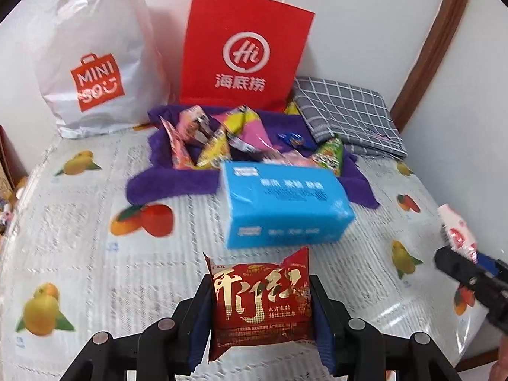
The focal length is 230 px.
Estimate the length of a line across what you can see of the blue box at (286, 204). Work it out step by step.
True span ≈ 9.7 cm
Opposite edges: (284, 165), (288, 244)
Span in the image = sqrt((288 - 284)^2 + (244 - 165)^2) = 79 px
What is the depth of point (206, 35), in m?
0.285
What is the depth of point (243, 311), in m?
0.095
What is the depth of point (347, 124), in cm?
46.0
